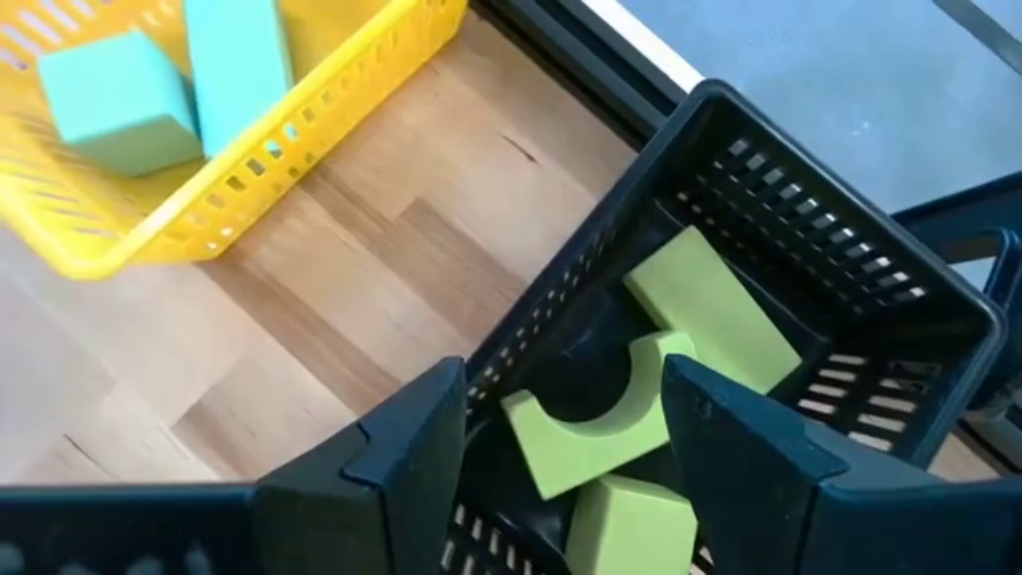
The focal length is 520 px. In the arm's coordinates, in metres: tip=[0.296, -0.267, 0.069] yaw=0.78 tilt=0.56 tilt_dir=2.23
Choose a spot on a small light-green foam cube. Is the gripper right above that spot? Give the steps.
Small light-green foam cube: at (115, 87)
Going straight down, the gripper lands at: (534, 383)
Offset right in the picture ≈ -0.128 m
Offset up in the picture ≈ 0.086 m
Picture right, in the arm's axes = (cos(yaw), sin(yaw)) = (cos(0.78), sin(0.78)) = (0.711, 0.703)
Picture up, in the arm's axes = (-sin(yaw), cos(yaw)) = (-0.703, 0.711)
Move = offset right × picture right + offset up × picture up = -0.128 × (0.711, 0.703) + 0.086 × (-0.703, 0.711) = (-0.151, -0.029) m
Goal = tip + move = (0.296, -0.267) + (-0.151, -0.029) = (0.145, -0.296) m
Distance to move = √((-0.151)² + (-0.029)²) = 0.154 m
Lined up (within 0.02 m)? 0.154 ≥ 0.02, so no
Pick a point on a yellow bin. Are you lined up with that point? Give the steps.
Yellow bin: at (101, 222)
Going straight down, the gripper lands at: (534, 383)
Offset right in the picture ≈ -0.124 m
Offset up in the picture ≈ 0.042 m
Picture right, in the arm's axes = (cos(yaw), sin(yaw)) = (cos(0.78), sin(0.78)) = (0.711, 0.703)
Picture up, in the arm's axes = (-sin(yaw), cos(yaw)) = (-0.703, 0.711)
Move = offset right × picture right + offset up × picture up = -0.124 × (0.711, 0.703) + 0.042 × (-0.703, 0.711) = (-0.118, -0.057) m
Goal = tip + move = (0.296, -0.267) + (-0.118, -0.057) = (0.178, -0.324) m
Distance to move = √((-0.118)² + (-0.057)²) = 0.131 m
Lined up (within 0.02 m)? 0.131 ≥ 0.02, so no
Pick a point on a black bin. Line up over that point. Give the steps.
Black bin: at (891, 328)
Going straight down, the gripper lands at: (534, 383)
Offset right in the picture ≈ 0.117 m
Offset up in the picture ≈ 0.018 m
Picture right, in the arm's axes = (cos(yaw), sin(yaw)) = (cos(0.78), sin(0.78)) = (0.711, 0.703)
Picture up, in the arm's axes = (-sin(yaw), cos(yaw)) = (-0.703, 0.711)
Move = offset right × picture right + offset up × picture up = 0.117 × (0.711, 0.703) + 0.018 × (-0.703, 0.711) = (0.071, 0.095) m
Goal = tip + move = (0.296, -0.267) + (0.071, 0.095) = (0.367, -0.172) m
Distance to move = √(0.071² + 0.095²) = 0.119 m
Lined up before the move (within 0.02 m)? 0.119 ≥ 0.02, so no
